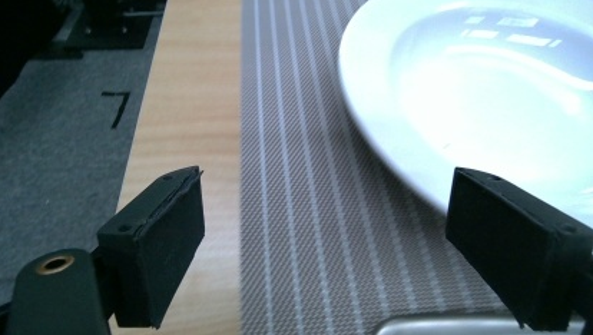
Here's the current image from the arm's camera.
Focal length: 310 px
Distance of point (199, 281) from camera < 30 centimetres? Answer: yep
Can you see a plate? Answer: yep
